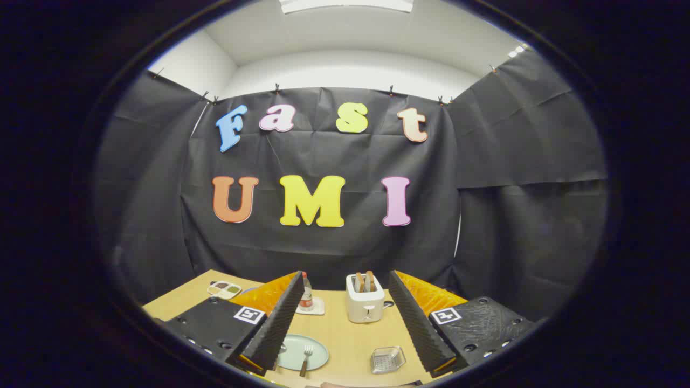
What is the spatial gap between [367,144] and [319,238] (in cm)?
63.5

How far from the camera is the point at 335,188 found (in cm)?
89.2

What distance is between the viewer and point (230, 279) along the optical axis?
0.68 meters

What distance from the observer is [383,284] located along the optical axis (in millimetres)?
885

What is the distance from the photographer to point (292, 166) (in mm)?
869

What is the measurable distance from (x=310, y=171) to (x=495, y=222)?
0.98 m

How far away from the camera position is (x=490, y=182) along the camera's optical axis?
0.62m

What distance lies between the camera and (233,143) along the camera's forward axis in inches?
32.73

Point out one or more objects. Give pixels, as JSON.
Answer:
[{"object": "clear wire cutlery holder", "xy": [388, 359]}, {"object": "wooden table", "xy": [350, 334]}, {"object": "pale green round plate", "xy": [315, 353]}]

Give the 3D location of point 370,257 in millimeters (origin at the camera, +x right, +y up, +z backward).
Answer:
(111, -369, -887)

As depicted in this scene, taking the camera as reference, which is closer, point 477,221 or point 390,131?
point 477,221

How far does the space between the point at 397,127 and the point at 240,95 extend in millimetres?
1145

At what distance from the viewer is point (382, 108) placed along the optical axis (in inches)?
36.49

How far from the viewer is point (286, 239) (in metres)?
0.85

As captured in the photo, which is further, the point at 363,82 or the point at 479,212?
the point at 363,82

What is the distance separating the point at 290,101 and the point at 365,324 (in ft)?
4.52

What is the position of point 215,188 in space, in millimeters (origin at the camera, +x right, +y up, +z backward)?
(-813, 66, -811)
